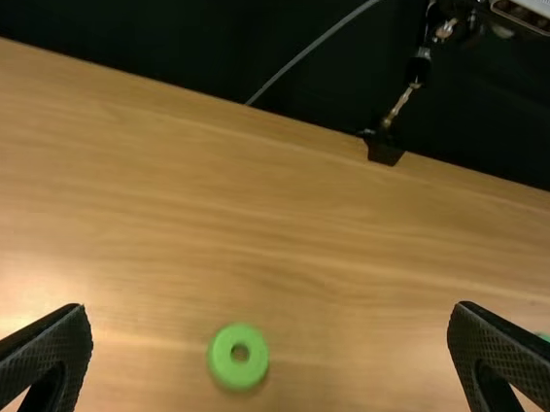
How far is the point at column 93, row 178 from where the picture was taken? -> It's roughly 0.393 m from the lens.
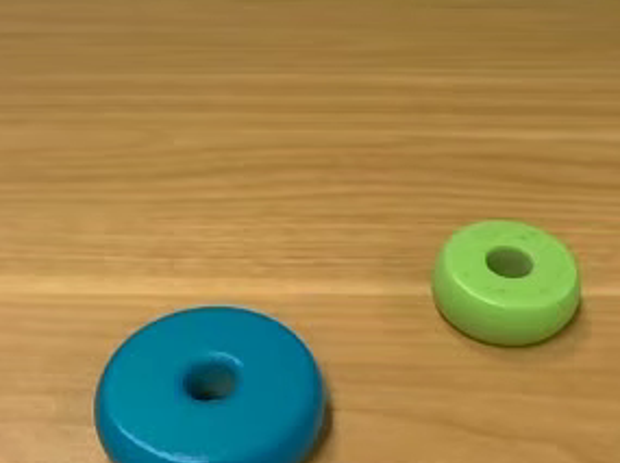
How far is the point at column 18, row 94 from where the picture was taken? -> It's roughly 0.414 m from the lens.
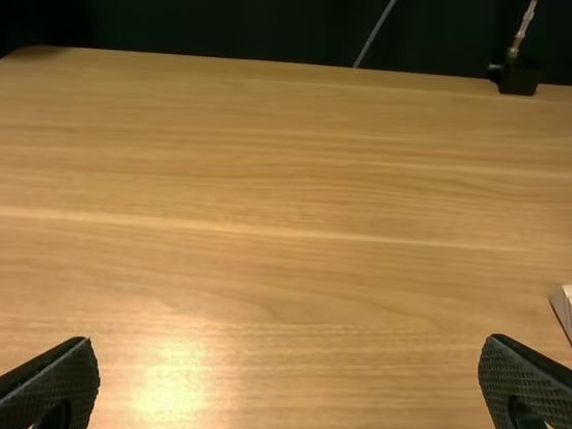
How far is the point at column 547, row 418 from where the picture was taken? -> It's roughly 0.062 m from the lens.
